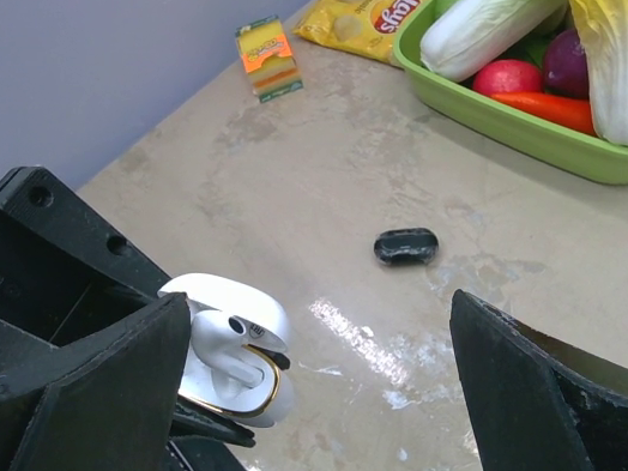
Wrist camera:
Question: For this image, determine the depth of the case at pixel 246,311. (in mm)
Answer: The distance between the lens and the case at pixel 246,311 is 149 mm.

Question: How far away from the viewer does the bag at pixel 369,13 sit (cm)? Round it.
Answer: Along the camera's viewing axis, the bag at pixel 369,13 is 72 cm out.

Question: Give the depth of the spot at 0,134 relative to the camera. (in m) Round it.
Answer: From the lens, the spot at 0,134 is about 0.63 m away.

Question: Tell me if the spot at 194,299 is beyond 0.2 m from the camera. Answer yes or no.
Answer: no

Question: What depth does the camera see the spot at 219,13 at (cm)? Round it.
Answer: In camera coordinates, the spot at 219,13 has a depth of 76 cm.

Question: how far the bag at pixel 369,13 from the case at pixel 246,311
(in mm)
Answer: The real-world distance between the bag at pixel 369,13 and the case at pixel 246,311 is approximately 684 mm.

